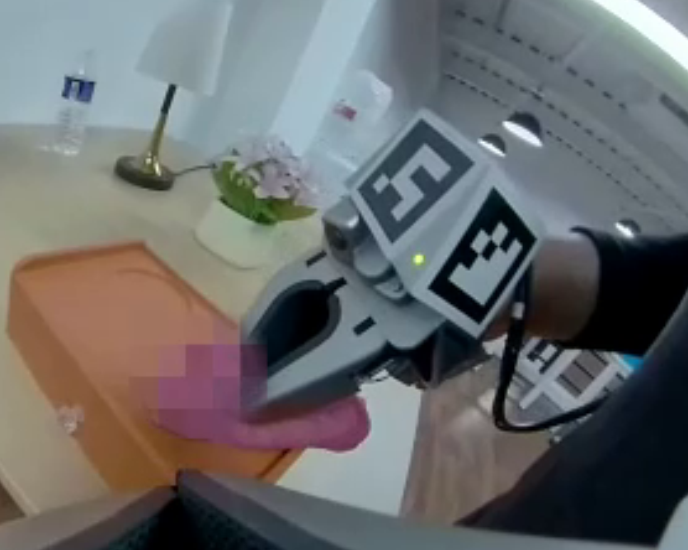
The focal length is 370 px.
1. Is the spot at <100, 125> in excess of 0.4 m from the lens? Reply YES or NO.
YES
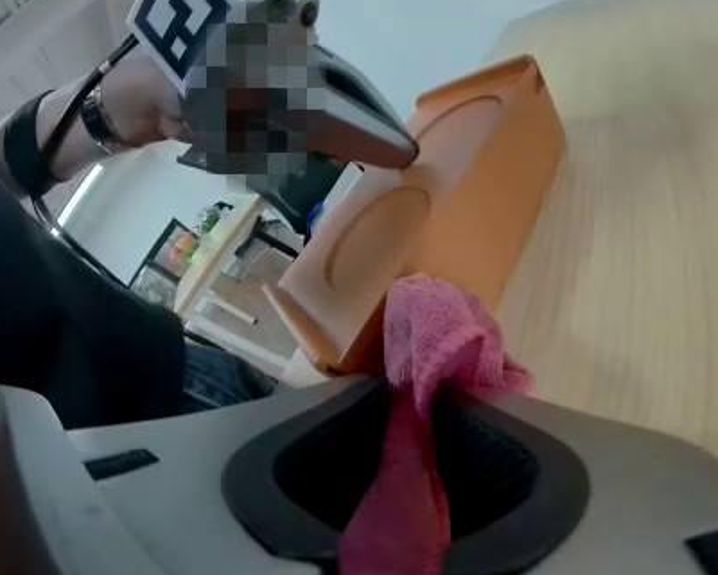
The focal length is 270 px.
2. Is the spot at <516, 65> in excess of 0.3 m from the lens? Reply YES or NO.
NO
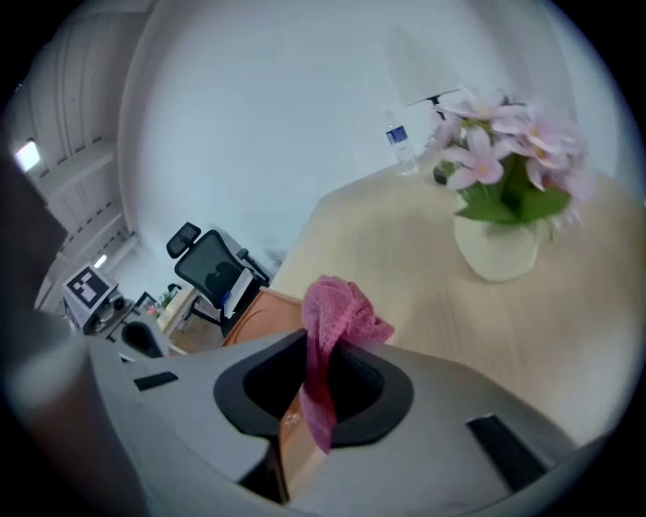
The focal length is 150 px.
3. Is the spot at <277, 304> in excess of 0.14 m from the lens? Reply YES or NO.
YES
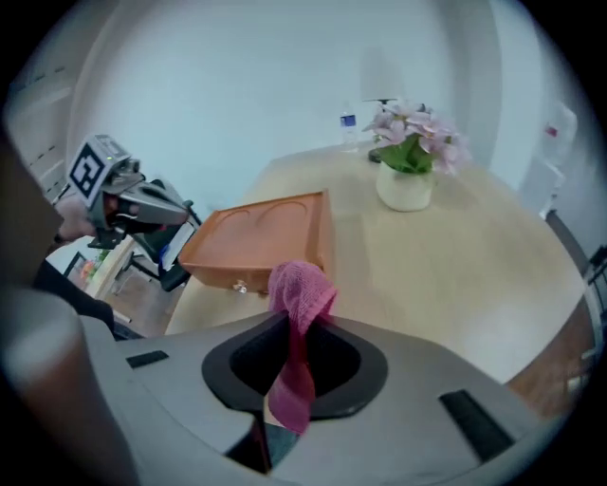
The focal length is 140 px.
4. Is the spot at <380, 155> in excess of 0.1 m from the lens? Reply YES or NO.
YES
